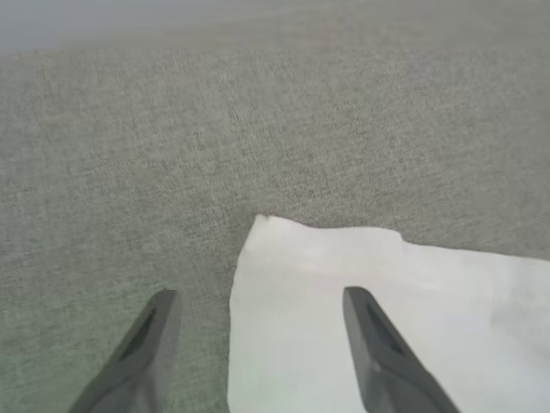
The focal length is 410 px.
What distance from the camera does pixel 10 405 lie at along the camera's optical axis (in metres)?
0.12

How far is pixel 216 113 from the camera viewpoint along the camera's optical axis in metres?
0.17

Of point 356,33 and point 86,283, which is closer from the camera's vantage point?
point 86,283

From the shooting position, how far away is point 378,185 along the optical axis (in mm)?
173

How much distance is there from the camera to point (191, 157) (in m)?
0.17

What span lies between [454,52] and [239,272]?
0.16m

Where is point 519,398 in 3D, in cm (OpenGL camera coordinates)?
(9.6, -7.4, -15.0)

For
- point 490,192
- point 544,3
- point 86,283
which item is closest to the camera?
point 86,283

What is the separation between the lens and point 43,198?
0.15 metres

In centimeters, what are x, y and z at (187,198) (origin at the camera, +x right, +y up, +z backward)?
(-3.3, 0.3, -15.7)

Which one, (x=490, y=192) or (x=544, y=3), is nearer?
(x=490, y=192)

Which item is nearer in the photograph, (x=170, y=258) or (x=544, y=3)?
(x=170, y=258)

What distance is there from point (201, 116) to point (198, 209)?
42 millimetres

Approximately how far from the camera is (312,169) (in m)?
0.17

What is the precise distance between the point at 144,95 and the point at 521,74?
0.605 feet

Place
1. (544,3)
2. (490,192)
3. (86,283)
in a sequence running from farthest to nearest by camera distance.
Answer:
(544,3)
(490,192)
(86,283)

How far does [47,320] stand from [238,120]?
0.10 metres

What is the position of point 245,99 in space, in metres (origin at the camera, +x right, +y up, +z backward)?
(-0.012, 0.045, -0.181)

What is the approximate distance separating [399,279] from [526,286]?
5.5 centimetres

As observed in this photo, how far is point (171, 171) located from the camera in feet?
0.53

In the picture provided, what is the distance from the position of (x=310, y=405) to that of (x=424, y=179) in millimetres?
105

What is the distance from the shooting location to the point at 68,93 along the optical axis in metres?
0.17

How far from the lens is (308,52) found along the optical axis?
0.20m
